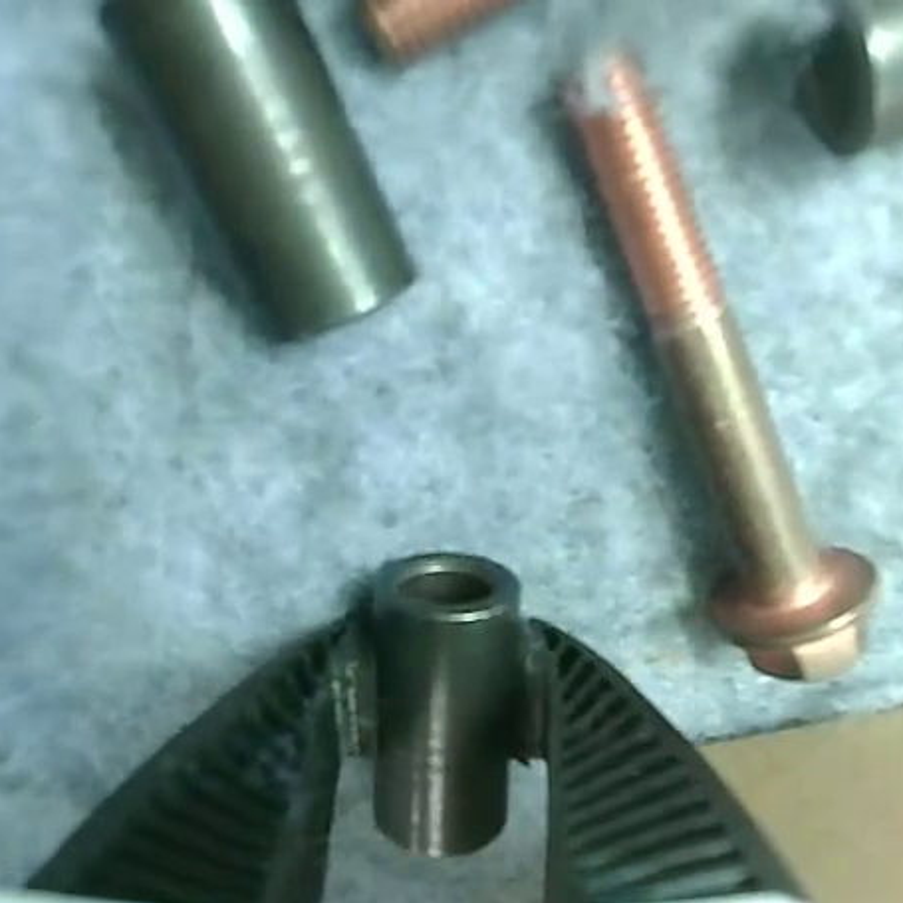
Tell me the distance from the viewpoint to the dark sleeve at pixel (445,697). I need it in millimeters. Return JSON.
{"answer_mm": 102}

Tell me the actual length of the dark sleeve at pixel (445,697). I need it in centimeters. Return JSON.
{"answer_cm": 4}

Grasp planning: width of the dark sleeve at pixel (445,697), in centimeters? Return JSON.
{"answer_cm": 2}

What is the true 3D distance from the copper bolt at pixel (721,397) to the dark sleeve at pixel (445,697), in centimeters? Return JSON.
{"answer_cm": 5}

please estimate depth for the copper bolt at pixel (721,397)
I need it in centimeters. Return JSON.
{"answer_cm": 10}

